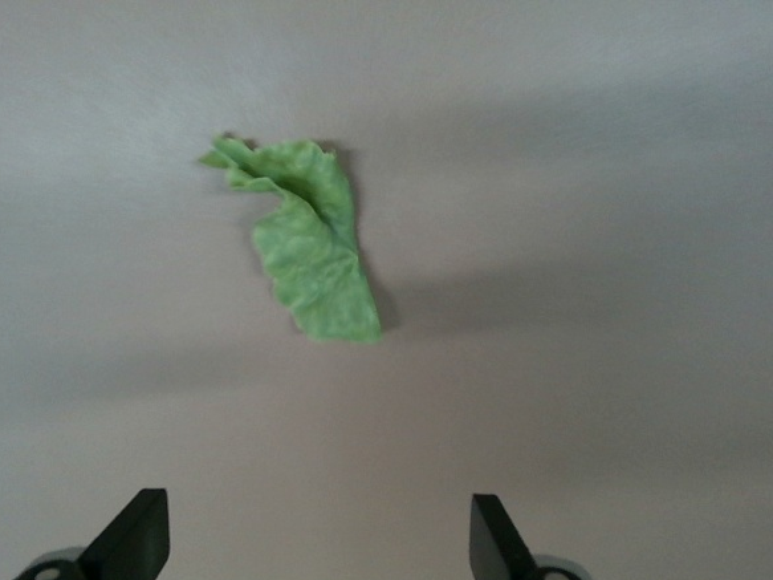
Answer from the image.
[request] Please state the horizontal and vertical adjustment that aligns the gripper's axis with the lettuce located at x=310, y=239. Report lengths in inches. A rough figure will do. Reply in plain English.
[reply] To aim the arm at the lettuce located at x=310, y=239, jog it 1 inch to the left and 4 inches up.
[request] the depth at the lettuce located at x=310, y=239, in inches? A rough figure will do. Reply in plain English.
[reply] In this image, the depth of the lettuce located at x=310, y=239 is roughly 12 inches.
